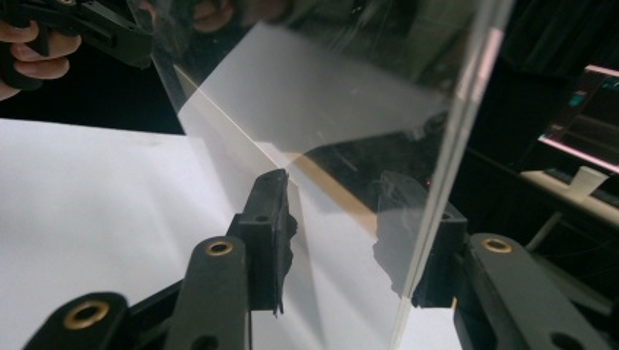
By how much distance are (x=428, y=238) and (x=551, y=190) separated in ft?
3.757

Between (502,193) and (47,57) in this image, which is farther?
(502,193)

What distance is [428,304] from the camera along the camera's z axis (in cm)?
8.1

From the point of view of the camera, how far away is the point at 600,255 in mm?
1461

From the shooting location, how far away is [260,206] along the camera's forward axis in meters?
0.082

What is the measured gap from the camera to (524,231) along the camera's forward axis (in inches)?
63.27

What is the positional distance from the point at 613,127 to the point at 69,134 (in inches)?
67.40

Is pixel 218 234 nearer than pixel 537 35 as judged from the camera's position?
Yes

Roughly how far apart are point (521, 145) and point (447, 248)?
1.694 metres

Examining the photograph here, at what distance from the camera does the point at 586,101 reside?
126.9cm

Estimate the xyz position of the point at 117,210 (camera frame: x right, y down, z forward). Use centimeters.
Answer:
(-21.8, 4.1, 35.9)

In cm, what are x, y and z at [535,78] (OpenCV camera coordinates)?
(104.4, -44.7, 145.4)

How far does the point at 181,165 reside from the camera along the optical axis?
0.495m

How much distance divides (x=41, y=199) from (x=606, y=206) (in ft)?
4.922

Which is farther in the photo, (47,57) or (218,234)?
(218,234)

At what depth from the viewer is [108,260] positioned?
298 millimetres

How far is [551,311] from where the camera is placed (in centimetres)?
5.2

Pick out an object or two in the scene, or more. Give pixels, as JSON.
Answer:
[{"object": "sheet", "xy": [351, 94]}]
